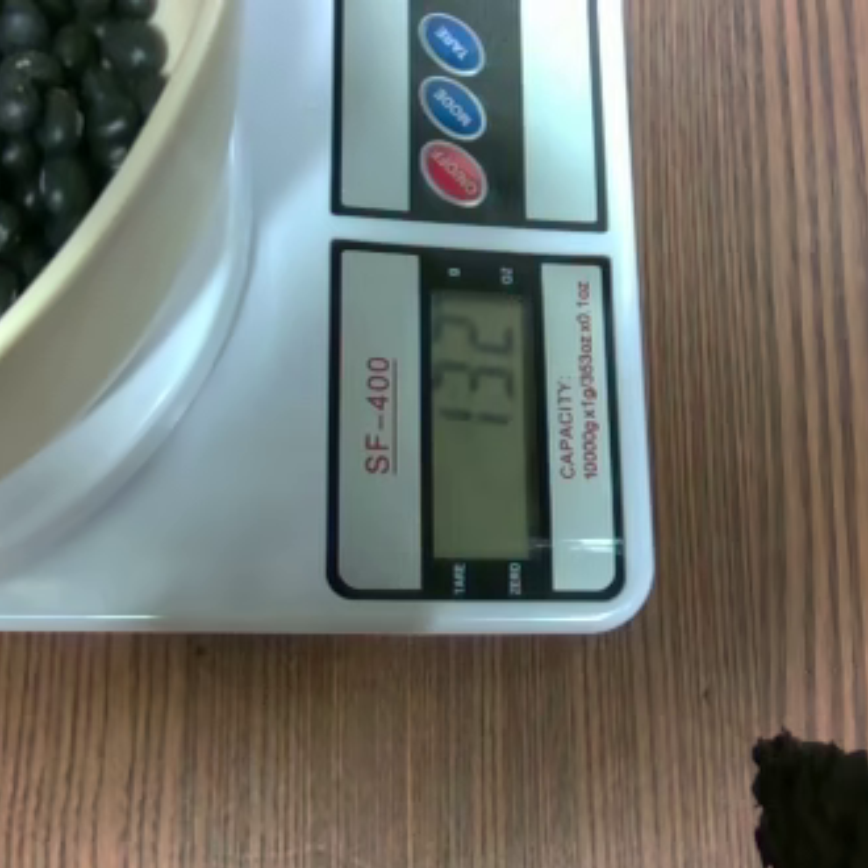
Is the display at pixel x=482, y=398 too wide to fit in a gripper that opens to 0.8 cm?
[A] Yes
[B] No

[A]

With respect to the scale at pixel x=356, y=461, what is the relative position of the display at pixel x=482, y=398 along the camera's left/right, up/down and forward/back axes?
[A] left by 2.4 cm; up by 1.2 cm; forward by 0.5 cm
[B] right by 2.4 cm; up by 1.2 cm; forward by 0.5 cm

[B]

